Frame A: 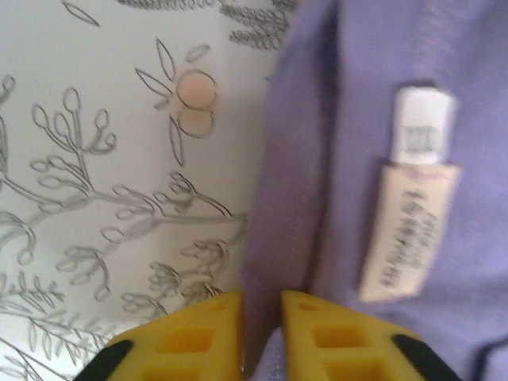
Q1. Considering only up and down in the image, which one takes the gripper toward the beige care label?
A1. Up.

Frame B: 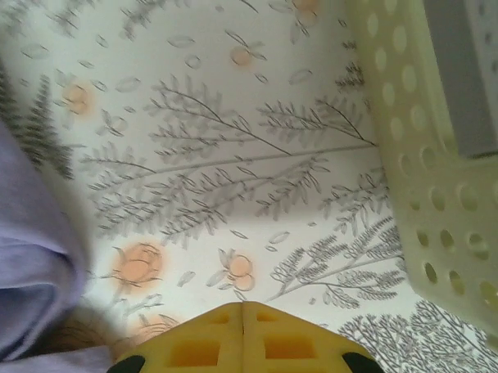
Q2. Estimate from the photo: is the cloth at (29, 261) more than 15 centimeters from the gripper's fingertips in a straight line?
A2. No.

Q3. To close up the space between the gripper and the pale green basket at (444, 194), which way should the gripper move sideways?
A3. Right.

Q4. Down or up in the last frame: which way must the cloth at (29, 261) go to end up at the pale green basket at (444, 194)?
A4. Up.

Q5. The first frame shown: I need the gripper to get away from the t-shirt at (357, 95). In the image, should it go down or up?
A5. Down.

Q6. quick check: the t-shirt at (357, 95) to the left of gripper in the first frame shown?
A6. No.

